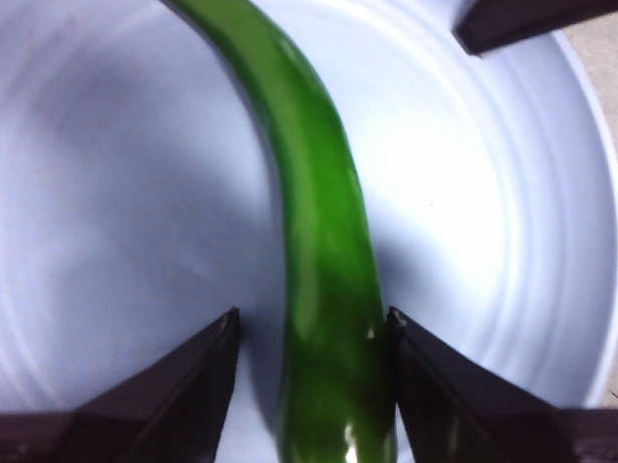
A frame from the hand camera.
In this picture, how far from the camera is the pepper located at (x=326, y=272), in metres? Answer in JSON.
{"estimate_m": 0.116}
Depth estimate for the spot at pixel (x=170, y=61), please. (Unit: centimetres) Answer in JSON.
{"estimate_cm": 13.2}
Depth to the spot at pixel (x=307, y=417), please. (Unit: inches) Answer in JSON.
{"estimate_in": 4.4}
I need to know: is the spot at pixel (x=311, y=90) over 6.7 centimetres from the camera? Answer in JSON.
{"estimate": true}
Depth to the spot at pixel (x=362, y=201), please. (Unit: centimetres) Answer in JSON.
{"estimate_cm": 12.6}
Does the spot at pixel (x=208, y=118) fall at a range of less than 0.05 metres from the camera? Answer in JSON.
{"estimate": false}
